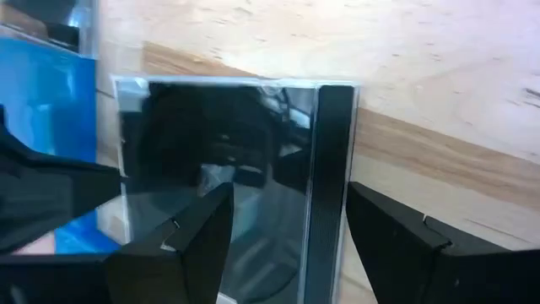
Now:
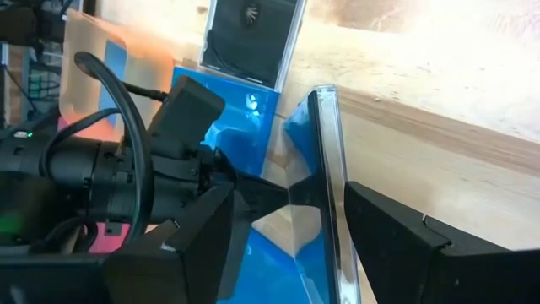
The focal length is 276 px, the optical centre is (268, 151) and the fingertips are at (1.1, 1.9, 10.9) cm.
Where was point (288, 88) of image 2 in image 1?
[102, 51]
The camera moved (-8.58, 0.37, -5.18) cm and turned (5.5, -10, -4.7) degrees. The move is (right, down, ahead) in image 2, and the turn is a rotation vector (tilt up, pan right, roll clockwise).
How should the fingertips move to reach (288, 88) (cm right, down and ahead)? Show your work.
In image 1: (102, 51)
Lens distortion: small
Corrected for the turn = (102, 51) rotated by (-5.5, 10, 4.7) degrees = (172, 77)
Parallax in x = 172 - 288 = -116 px
Pixels from centre = 172 - 268 = -96 px
Depth = (focal length * move right - pixels from centre * move ahead) / parallax = (276 * (-8.58) - (-96) * (-5.18)) / (-116) = (-2368.08 - 497.28) / (-116) = -2865.36 / (-116) = 24.7 cm
Right of the camera = (x - centre x) * depth / focal length = (288 - 268) * 24.7 / 276 = 1.8 cm
Down from the camera = (y - centre y) * depth / focal length = (88 - 151) * 24.7 / 276 = -5.6 cm
From the fingertips = (right, down, depth) - fingertips = (1.8, -5.6, 24.7) - (1.1, 1.9, 10.9) = (0.7, -7.5, 13.8) cm
Between the fingers? no
